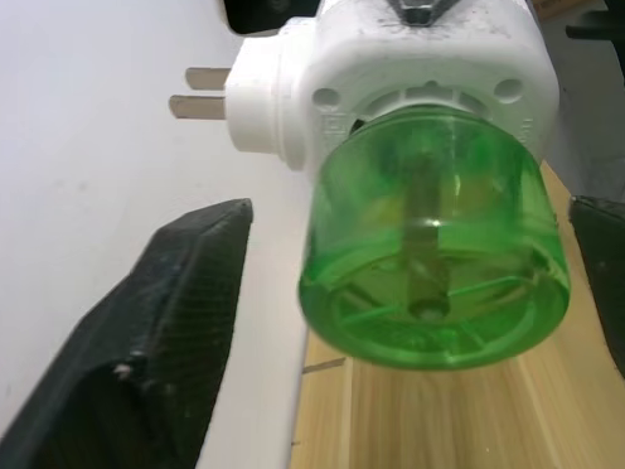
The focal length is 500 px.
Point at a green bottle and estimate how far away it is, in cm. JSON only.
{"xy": [435, 270], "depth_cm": 8.4}
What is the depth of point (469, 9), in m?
0.099
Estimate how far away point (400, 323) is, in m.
0.092
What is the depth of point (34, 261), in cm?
28.6
